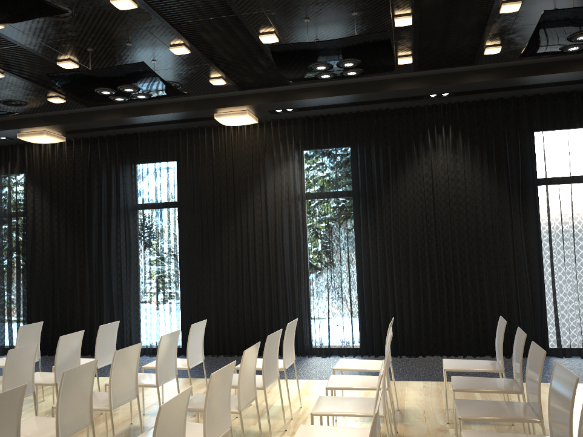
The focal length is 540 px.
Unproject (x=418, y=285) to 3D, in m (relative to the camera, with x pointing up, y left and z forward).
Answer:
(-0.94, -1.76, 7.46)

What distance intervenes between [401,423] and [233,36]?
3960mm

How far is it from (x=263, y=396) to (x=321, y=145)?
11.9 feet

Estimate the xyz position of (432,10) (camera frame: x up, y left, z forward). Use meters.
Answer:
(1.90, -1.29, 4.91)

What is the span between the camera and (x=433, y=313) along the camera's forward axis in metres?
7.40

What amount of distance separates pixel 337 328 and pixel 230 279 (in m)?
1.70

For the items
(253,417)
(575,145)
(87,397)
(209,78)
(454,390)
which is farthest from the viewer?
(575,145)

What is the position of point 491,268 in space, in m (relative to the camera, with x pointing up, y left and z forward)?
(-0.66, -2.66, 7.14)

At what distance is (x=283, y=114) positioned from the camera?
7811 mm

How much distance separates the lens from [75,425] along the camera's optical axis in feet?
11.3

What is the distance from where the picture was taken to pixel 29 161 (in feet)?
29.0

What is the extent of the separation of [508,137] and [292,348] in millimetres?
4247

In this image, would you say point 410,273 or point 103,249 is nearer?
point 410,273

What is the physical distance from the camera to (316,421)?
4845 mm

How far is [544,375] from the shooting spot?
20.1 feet

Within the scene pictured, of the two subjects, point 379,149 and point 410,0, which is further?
point 379,149

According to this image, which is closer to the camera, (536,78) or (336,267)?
(536,78)

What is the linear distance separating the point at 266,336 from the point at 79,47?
452 centimetres

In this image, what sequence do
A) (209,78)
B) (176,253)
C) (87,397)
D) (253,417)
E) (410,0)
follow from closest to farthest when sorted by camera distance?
1. (87,397)
2. (410,0)
3. (253,417)
4. (209,78)
5. (176,253)

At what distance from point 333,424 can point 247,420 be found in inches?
33.5

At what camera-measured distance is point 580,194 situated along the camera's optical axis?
6927 millimetres

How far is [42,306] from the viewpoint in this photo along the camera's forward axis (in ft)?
28.1

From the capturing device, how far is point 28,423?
3.56 metres
